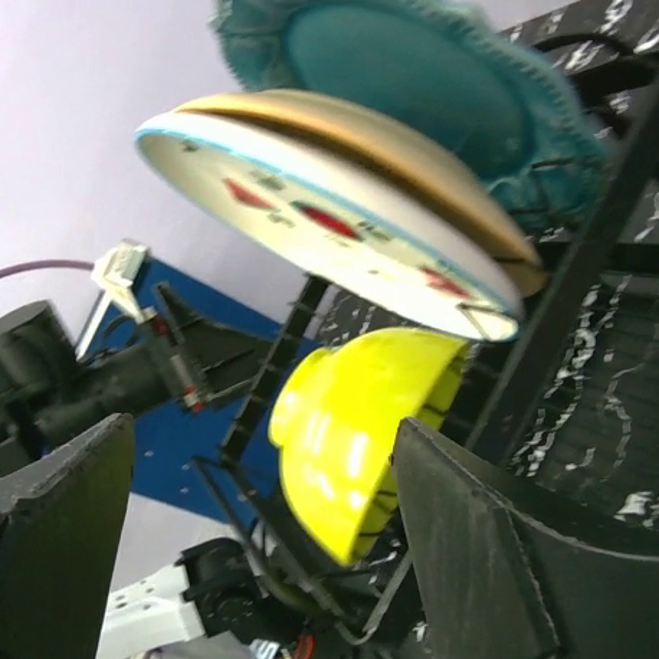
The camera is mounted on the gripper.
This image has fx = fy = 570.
### sideways move needed to align with the teal plate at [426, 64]?
Just about 7.2 centimetres to the right.

### How much farther forward along the tool axis is the teal plate than the fingertips?
I'd say 16.7 centimetres.

